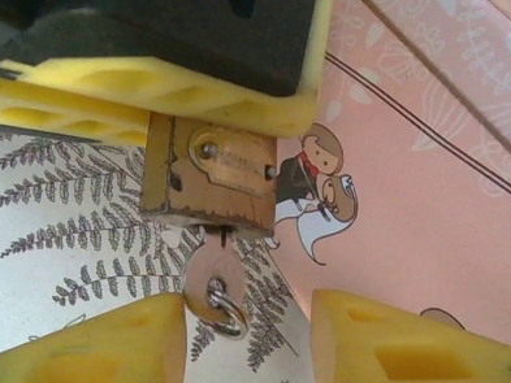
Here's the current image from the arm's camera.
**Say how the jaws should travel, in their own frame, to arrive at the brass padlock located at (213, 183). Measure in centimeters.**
0.6 cm to the left; 2.5 cm up; 0.6 cm forward

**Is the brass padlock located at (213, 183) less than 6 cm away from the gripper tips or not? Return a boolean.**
true

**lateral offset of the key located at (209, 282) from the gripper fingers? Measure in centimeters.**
0.7 cm to the left

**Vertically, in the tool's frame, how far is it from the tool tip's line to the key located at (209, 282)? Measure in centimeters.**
0.4 cm up

